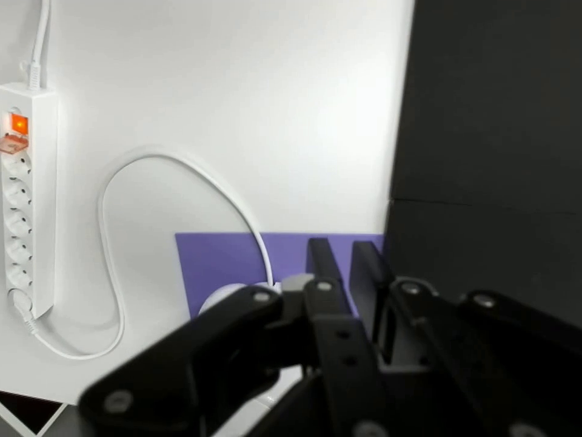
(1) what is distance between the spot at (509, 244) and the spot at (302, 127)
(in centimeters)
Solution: approx. 24.7cm
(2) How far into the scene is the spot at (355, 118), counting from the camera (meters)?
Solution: approx. 0.457m
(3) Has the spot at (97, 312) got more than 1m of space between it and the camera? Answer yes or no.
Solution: no
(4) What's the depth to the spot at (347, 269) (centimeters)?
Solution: approx. 52.4cm
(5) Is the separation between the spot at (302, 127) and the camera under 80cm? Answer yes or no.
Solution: yes
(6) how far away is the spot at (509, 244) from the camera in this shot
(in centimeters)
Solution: approx. 47.8cm
